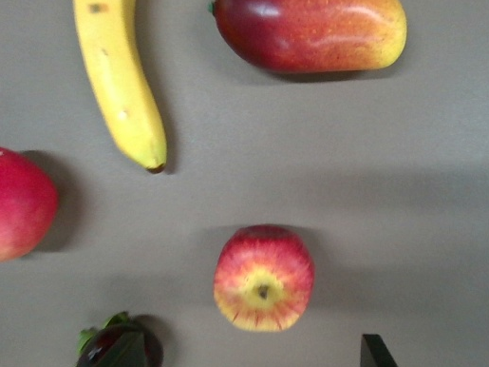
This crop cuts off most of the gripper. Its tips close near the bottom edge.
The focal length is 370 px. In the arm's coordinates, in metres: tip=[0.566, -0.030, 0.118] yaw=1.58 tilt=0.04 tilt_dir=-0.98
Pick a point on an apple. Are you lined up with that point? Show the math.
Apple: at (265, 270)
Going straight down, the gripper lands at: (262, 303)
Gap right in the picture ≈ 0.002 m
Gap up in the picture ≈ 0.021 m
Picture right, in the arm's axes = (cos(yaw), sin(yaw)) = (cos(1.58), sin(1.58)) = (-0.009, 1.000)
Picture up, in the arm's axes = (-sin(yaw), cos(yaw)) = (-1.000, -0.009)
Move = gap right × picture right + gap up × picture up = 0.002 × (-0.009, 1.000) + 0.021 × (-1.000, -0.009) = (-0.021, 0.002) m
Target = tip + move = (0.566, -0.030) + (-0.021, 0.002) = (0.545, -0.028) m
Distance to move = √((-0.021)² + 0.002²) = 0.021 m
Lined up (within 0.02 m)? 0.021 ≥ 0.02, so no
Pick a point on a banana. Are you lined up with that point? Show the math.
Banana: at (104, 6)
Going straight down, the gripper lands at: (262, 303)
Gap right in the picture ≈ -0.097 m
Gap up in the picture ≈ 0.188 m
Picture right, in the arm's axes = (cos(yaw), sin(yaw)) = (cos(1.58), sin(1.58)) = (-0.009, 1.000)
Picture up, in the arm's axes = (-sin(yaw), cos(yaw)) = (-1.000, -0.009)
Move = gap right × picture right + gap up × picture up = -0.097 × (-0.009, 1.000) + 0.188 × (-1.000, -0.009) = (-0.187, -0.099) m
Target = tip + move = (0.566, -0.030) + (-0.187, -0.099) = (0.379, -0.129) m
Distance to move = √((-0.187)² + (-0.099)²) = 0.212 m
Lined up (within 0.02 m)? 0.212 ≥ 0.02, so no
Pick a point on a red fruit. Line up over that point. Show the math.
Red fruit: at (11, 192)
Going straight down, the gripper lands at: (262, 303)
Gap right in the picture ≈ -0.160 m
Gap up in the picture ≈ 0.071 m
Picture right, in the arm's axes = (cos(yaw), sin(yaw)) = (cos(1.58), sin(1.58)) = (-0.009, 1.000)
Picture up, in the arm's axes = (-sin(yaw), cos(yaw)) = (-1.000, -0.009)
Move = gap right × picture right + gap up × picture up = -0.160 × (-0.009, 1.000) + 0.071 × (-1.000, -0.009) = (-0.070, -0.161) m
Target = tip + move = (0.566, -0.030) + (-0.070, -0.161) = (0.496, -0.191) m
Distance to move = √((-0.070)² + (-0.161)²) = 0.176 m
Lined up before moving (within 0.02 m)? 0.176 ≥ 0.02, so no
